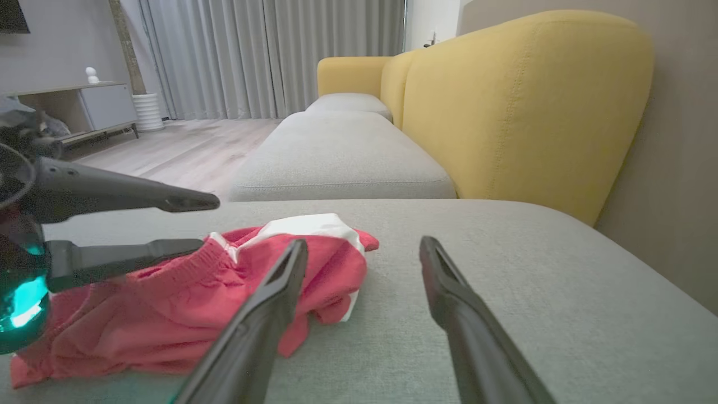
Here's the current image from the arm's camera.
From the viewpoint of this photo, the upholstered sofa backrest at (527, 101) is 0.51 m away.
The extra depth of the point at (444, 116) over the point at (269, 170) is 0.17 m.
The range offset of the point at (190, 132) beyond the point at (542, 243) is 2.45 m.
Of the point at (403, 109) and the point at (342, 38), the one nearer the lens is the point at (403, 109).
